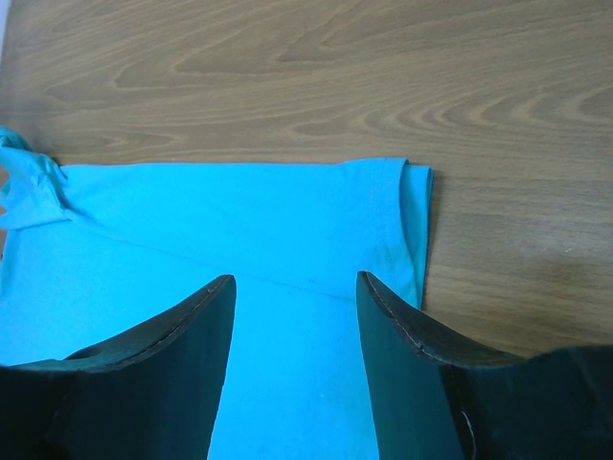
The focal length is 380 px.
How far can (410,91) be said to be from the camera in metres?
0.237

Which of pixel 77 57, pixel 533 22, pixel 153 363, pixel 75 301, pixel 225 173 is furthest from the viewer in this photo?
pixel 77 57

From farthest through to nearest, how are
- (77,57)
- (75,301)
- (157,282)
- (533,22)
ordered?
(77,57) > (75,301) > (157,282) > (533,22)

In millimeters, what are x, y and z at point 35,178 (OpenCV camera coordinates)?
(-343, -68, 471)

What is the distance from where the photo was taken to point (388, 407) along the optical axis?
9.4 centimetres

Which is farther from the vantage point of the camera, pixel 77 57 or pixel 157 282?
pixel 77 57

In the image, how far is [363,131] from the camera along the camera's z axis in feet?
0.828

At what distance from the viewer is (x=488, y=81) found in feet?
0.697

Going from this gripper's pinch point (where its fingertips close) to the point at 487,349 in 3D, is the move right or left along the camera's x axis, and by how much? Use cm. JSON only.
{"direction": "right", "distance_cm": 4.2}

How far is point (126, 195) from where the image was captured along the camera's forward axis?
38.4 centimetres

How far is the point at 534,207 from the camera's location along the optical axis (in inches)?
7.64

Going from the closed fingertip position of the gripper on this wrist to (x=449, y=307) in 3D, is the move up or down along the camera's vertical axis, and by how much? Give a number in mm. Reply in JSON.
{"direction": "down", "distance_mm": 23}

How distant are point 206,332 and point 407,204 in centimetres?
14.9

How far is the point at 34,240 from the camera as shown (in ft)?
1.634

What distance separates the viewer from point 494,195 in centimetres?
20.5

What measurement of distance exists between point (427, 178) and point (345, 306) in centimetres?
9.4

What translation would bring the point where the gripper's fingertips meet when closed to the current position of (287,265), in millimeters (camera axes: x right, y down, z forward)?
(-9, 4, 120)

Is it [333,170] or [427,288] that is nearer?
[427,288]

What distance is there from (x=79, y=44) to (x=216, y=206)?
0.366 metres

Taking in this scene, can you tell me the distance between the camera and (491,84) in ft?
0.693

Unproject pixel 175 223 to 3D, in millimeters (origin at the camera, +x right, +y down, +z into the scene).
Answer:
(-119, -8, 339)

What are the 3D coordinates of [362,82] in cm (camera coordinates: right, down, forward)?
(3.7, -10.1, 25.6)

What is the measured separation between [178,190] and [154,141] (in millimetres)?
75

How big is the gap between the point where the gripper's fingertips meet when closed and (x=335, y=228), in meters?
0.105

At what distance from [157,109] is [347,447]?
346mm

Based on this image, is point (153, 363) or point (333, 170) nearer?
point (153, 363)

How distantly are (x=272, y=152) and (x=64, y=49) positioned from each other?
1.390 ft
